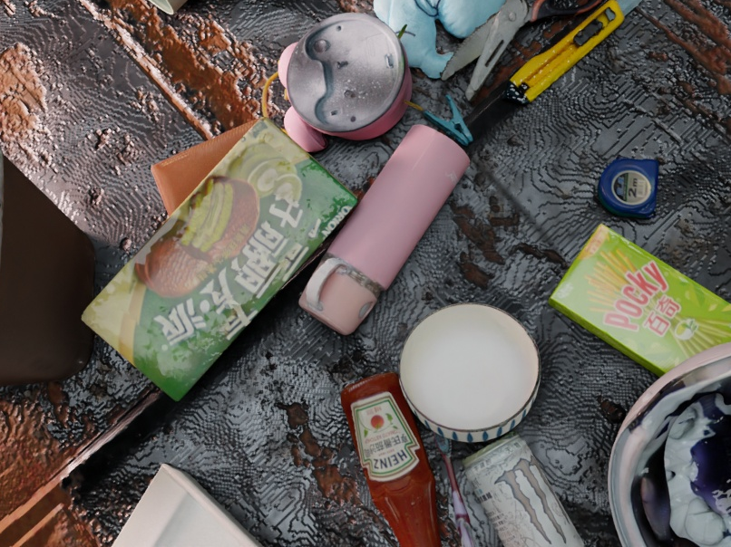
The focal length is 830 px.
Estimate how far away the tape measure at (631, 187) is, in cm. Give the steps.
Edge pixels: (596, 189), (657, 189)
Physical size across the line of sight ≈ 5.6 cm
Size in pixels = 657 - 596 = 61 px
Distance from the camera = focal length * physical size / size in pixels = 830 * 5.6 / 61 = 76.2 cm
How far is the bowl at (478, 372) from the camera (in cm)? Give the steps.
Edge pixels: (398, 372), (540, 372)
Physical size across the line of sight ≈ 12.0 cm
Size in pixels = 540 - 398 = 142 px
Distance from the camera = focal length * physical size / size in pixels = 830 * 12.0 / 142 = 70.1 cm
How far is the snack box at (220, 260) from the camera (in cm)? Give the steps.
Edge pixels: (310, 155), (127, 361)
Physical size across the line of sight ≈ 24.6 cm
Size in pixels = sqrt((310 - 127)^2 + (361 - 155)^2) = 276 px
Distance from the camera = focal length * physical size / size in pixels = 830 * 24.6 / 276 = 74.0 cm
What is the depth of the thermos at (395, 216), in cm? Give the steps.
Edge pixels: (445, 134), (322, 322)
Physical size across the line of sight ≈ 20.3 cm
Size in pixels = sqrt((445 - 322)^2 + (322 - 134)^2) = 225 px
Distance from the camera = focal length * physical size / size in pixels = 830 * 20.3 / 225 = 74.9 cm
